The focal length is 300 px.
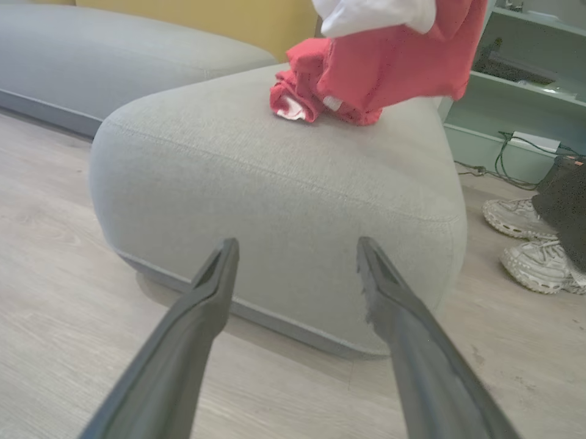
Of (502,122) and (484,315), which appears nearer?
(484,315)

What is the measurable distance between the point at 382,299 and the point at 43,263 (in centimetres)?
79.0

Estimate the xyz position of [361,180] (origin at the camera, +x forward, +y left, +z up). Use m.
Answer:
(0.371, -0.085, 0.050)

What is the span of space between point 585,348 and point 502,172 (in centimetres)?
108.8

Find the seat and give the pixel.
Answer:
[283, 182]

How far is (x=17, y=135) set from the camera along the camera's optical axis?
1.047 m

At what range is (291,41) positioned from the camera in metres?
1.200

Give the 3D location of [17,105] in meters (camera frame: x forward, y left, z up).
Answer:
(1.111, 1.041, 0.430)

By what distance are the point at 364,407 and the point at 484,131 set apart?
5.127 feet

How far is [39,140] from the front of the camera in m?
1.047

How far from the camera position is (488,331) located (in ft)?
2.216

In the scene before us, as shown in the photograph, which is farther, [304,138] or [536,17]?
[536,17]

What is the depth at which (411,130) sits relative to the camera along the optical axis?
0.521 meters

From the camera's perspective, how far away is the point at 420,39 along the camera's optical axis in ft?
1.052

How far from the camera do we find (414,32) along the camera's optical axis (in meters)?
0.319

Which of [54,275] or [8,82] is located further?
[8,82]

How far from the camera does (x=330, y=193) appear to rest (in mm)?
370

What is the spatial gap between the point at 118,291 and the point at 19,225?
33.8 cm
